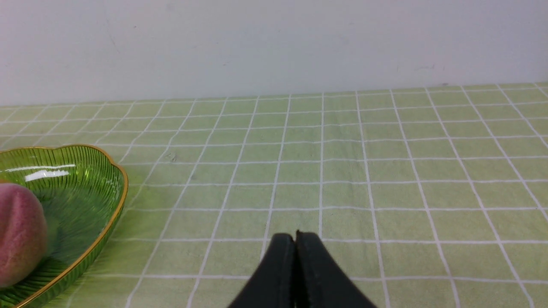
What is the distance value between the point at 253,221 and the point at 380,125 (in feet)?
0.722

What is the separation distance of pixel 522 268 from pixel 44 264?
0.394 meters

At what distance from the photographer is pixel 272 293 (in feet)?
0.263

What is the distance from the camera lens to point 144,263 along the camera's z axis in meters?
0.337

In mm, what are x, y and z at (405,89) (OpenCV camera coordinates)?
(178, -104, 564)

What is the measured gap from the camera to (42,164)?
429 millimetres

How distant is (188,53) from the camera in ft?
1.850

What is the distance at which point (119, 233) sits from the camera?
36.9cm

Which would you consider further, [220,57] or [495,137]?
[220,57]

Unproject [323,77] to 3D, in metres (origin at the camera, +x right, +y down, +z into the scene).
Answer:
(0.060, -0.124, 0.571)

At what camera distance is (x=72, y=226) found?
1.228ft

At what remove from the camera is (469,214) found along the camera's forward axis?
0.354 metres

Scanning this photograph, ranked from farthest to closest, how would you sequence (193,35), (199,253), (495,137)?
(193,35)
(495,137)
(199,253)

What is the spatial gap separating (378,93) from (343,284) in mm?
508

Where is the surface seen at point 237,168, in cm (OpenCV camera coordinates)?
(-5.1, 0.9, 44.2)

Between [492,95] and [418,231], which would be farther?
[492,95]

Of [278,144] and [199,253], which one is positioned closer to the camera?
[199,253]

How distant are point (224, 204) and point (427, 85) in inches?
14.00

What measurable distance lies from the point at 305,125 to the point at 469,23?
0.819 ft

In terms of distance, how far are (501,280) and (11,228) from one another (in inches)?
14.85

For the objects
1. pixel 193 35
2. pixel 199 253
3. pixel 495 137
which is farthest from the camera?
pixel 193 35

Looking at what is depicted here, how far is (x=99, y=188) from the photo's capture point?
0.407 m

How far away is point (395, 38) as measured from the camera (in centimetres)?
52.7
